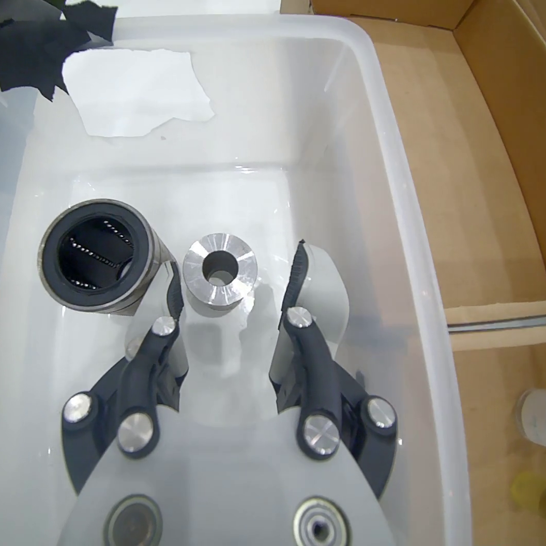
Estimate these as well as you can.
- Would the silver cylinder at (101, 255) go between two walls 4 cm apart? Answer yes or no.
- No.
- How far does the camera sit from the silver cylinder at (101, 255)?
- 0.136 m.
